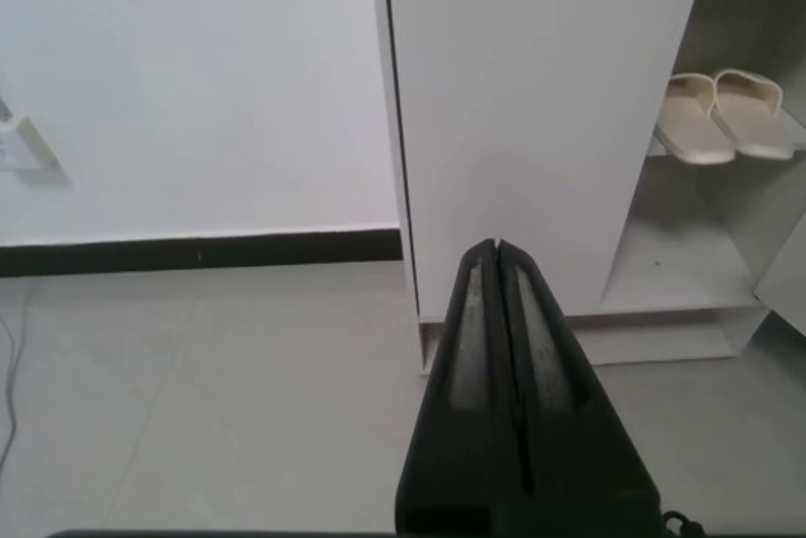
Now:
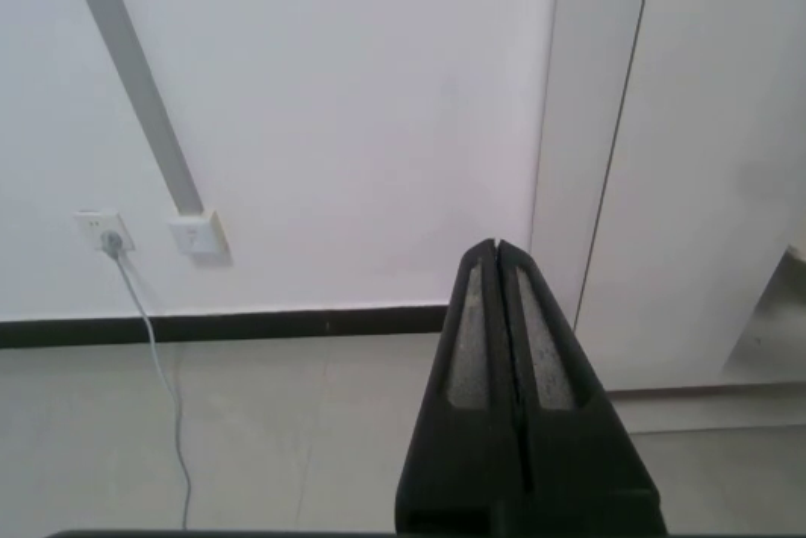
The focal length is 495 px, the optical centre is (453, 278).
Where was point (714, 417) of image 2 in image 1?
[611, 352]
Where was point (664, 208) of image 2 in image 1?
[472, 77]
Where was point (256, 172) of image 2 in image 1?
[60, 68]
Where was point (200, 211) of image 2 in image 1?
[6, 117]
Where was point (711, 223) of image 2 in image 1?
[540, 100]
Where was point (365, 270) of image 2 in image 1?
[222, 191]
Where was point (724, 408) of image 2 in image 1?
[624, 342]
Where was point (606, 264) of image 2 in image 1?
[419, 156]
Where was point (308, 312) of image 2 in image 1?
[168, 241]
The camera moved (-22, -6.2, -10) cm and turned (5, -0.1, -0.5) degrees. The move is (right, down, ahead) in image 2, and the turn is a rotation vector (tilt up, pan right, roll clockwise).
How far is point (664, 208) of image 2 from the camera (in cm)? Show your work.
In image 1: (472, 77)
Lens distortion: small
Corrected for the turn = (472, 77) rotated by (-5, 0.1, 0.5) degrees = (474, 126)
Disparity in x = 474 - 664 = -190 px
Pixels from centre = 474 - 453 = 21 px
Depth = (focal length * move right - pixels from centre * move ahead) / disparity = (495 * (-22) - 21 * (-10)) / (-190) = (-10890 - (-210)) / (-190) = -10680 / (-190) = 56.2 cm
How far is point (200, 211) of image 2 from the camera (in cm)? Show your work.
In image 1: (6, 117)
Lens distortion: small
Corrected for the turn = (6, 117) rotated by (-5, 0.1, 0.5) degrees = (20, 160)
Disparity in x = 20 - 200 = -180 px
Pixels from centre = 20 - 453 = -433 px
Depth = (focal length * move right - pixels from centre * move ahead) / disparity = (495 * (-22) - (-433) * (-10)) / (-180) = (-10890 - 4330) / (-180) = -15220 / (-180) = 84.6 cm
